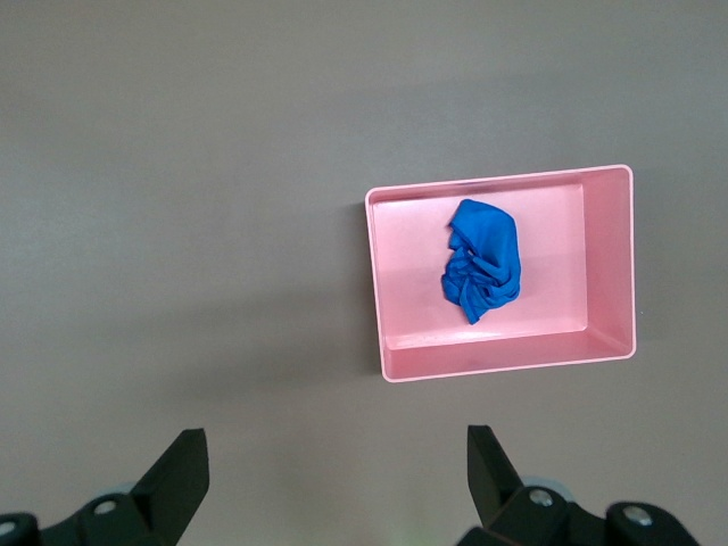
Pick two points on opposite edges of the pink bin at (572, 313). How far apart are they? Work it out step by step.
Actual size ≈ 33.2 cm
Opposite edges: (374, 286), (633, 260)
Size in the image = √((633 - 374)² + (286 - 260)²) = 260 px
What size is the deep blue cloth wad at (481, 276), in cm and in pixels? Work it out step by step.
Actual size ≈ 16.4 cm
Opposite edges: (475, 322), (492, 205)
Size in the image = √((492 - 475)² + (322 - 205)²) = 118 px
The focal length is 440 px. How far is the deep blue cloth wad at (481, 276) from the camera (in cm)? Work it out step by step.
Depth = focal length × actual size / size in the image = 440 × 16.4 / 118 = 61.2 cm
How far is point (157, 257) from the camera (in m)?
0.628
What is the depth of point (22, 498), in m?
0.677
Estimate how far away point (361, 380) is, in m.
0.654
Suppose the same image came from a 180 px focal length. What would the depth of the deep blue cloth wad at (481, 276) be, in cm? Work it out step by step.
Depth = focal length × actual size / size in the image = 180 × 16.4 / 118 = 25.0 cm
